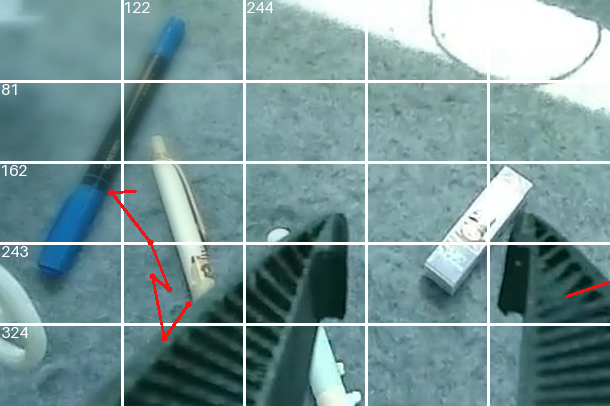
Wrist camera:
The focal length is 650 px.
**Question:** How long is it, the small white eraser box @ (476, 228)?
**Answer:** 6 cm.

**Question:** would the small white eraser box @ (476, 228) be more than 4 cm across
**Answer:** No.

